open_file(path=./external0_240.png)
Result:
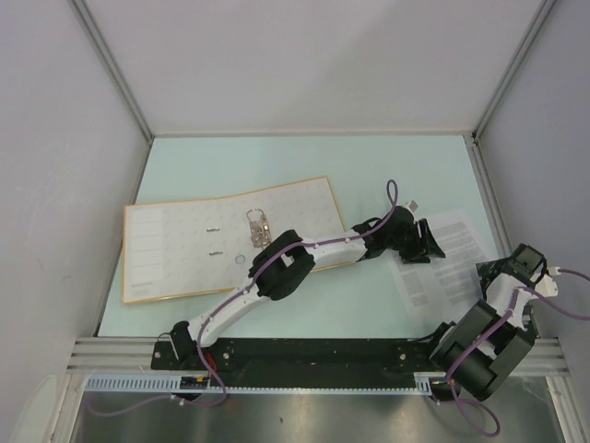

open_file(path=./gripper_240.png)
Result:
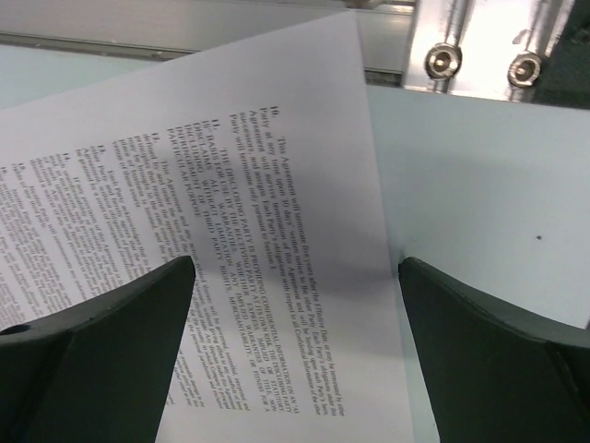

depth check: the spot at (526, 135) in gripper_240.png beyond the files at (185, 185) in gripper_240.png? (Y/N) N
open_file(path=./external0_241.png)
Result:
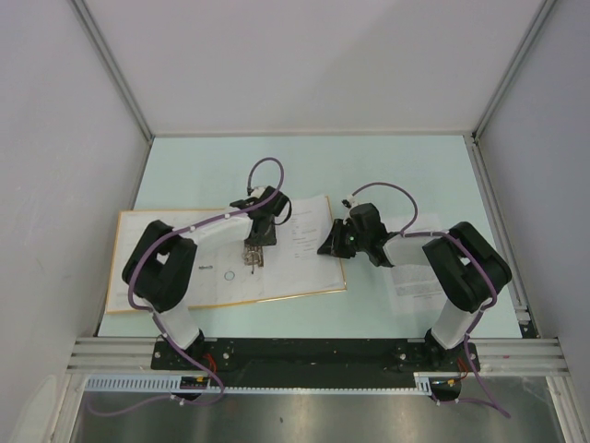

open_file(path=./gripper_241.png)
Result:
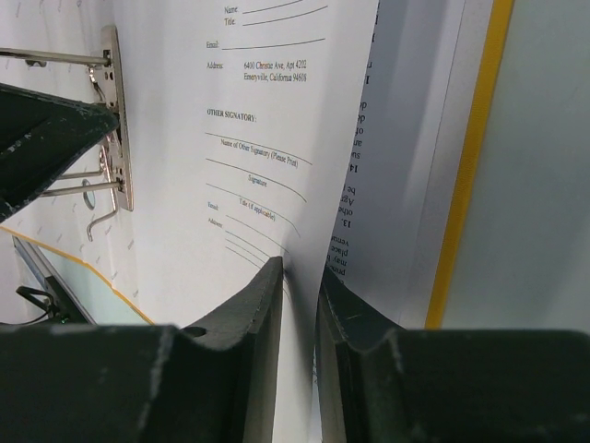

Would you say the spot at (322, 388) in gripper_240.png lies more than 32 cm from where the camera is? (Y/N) N
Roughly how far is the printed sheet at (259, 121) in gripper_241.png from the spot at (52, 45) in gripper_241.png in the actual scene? about 27.4 cm
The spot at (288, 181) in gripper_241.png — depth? about 15.2 cm
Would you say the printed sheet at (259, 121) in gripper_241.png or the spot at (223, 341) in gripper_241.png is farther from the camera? the printed sheet at (259, 121) in gripper_241.png
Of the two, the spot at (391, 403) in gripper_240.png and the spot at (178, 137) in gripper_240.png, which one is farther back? the spot at (391, 403) in gripper_240.png
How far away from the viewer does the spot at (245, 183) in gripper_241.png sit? about 17.2 cm
